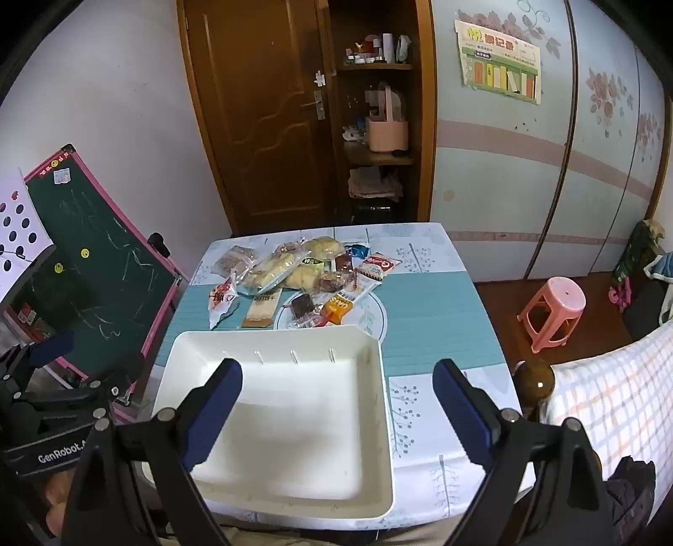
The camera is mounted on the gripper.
(1) For this image, determine the depth of the spot at (492, 439).
Solution: Around 6.1 centimetres.
(2) For this image, determine the depth of the spot at (311, 104).
Solution: Around 119.6 centimetres.
(3) For this image, determine the depth of the spot at (300, 127).
Solution: Around 130.1 centimetres.
(4) For this image, determine the depth of the spot at (504, 242).
Solution: Around 112.4 centimetres.
(5) For this image, determine the depth of the spot at (501, 193).
Solution: Around 93.2 centimetres.
